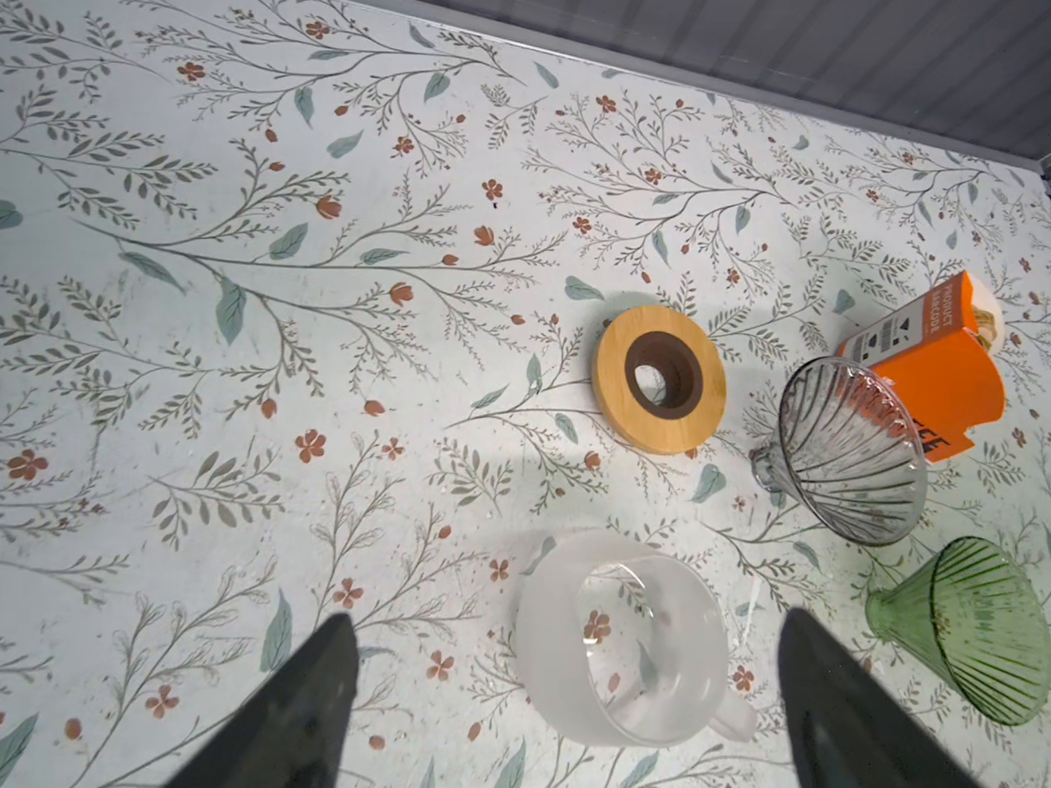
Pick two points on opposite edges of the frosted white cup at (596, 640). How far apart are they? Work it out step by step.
Actual size ≈ 11.0 cm
Opposite edges: (515, 646), (724, 631)
Apparent size = sqrt((724 - 515)^2 + (646 - 631)^2) = 210 px
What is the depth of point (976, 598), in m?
0.362
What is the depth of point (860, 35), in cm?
54.2
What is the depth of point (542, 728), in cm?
30.1
